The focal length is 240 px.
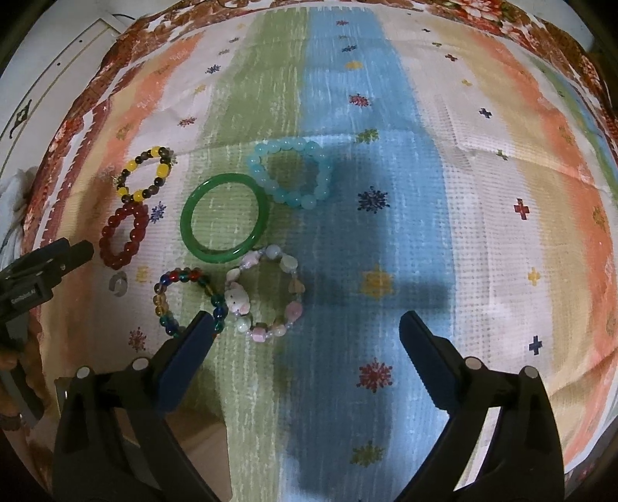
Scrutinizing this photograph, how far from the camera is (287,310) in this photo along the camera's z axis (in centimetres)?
15.2

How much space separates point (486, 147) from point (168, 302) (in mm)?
317

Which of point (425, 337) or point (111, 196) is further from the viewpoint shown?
point (111, 196)

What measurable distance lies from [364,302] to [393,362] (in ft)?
0.148

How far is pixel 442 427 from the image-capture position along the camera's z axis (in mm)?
110

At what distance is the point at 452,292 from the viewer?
0.140 metres

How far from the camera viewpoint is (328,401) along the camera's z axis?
13.1 centimetres

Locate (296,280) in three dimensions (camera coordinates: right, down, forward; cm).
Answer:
(-0.8, 2.0, 15.7)

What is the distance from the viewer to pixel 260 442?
12.7cm

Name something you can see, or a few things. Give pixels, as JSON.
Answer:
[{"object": "pink-and-white charm bracelet", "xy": [267, 293]}, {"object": "light blue bracelet", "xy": [292, 173]}, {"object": "wooden box", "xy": [201, 459]}, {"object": "multicolour bracelet", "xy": [189, 299]}, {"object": "green bangle", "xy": [224, 217]}]

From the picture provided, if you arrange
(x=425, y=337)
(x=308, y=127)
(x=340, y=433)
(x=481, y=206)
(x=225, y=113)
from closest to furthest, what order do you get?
(x=425, y=337)
(x=340, y=433)
(x=481, y=206)
(x=308, y=127)
(x=225, y=113)

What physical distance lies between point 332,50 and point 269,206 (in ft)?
0.792

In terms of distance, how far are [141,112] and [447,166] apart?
0.407m

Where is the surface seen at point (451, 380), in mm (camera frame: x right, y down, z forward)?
(48, 44, 60)

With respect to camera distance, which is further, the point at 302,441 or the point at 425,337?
the point at 302,441

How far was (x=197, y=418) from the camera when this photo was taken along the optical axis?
129 mm

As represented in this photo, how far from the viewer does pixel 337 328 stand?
0.477 ft

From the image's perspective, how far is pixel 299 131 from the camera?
19.2 centimetres
